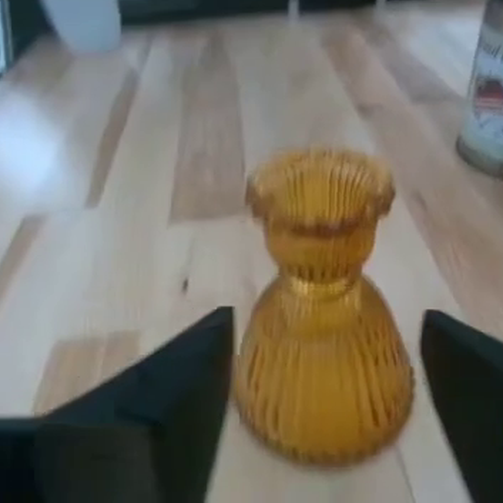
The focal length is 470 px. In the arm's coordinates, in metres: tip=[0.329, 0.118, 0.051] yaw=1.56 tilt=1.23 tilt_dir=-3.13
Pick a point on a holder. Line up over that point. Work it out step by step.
Holder: pixel (321, 325)
Going straight down, the gripper lands at: (336, 431)
Offset right in the image: about -0.002 m
Offset up in the image: about 0.014 m
Image right, in the arm's axes = (cos(yaw), sin(yaw)) = (cos(1.56), sin(1.56)) = (0.011, 1.000)
Image up, in the arm's axes = (-sin(yaw), cos(yaw)) = (-1.000, 0.011)
Move = offset right * image right + offset up * image up = -0.002 * (0.011, 1.000) + 0.014 * (-1.000, 0.011) = (-0.014, -0.002) m
Goal = tip + move = (0.329, 0.118) + (-0.014, -0.002) = (0.315, 0.116) m
Length of the move = sqrt((-0.014)^2 + (-0.002)^2) = 0.014 m
Lined up before moving (within 0.02 m)? 0.014 < 0.02, so yes
